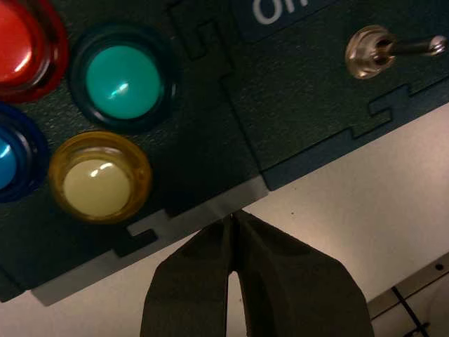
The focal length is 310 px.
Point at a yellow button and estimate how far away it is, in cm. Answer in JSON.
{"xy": [99, 168], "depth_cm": 9.5}
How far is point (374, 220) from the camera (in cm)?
24.5
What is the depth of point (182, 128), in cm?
10.4
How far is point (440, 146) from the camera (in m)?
0.229
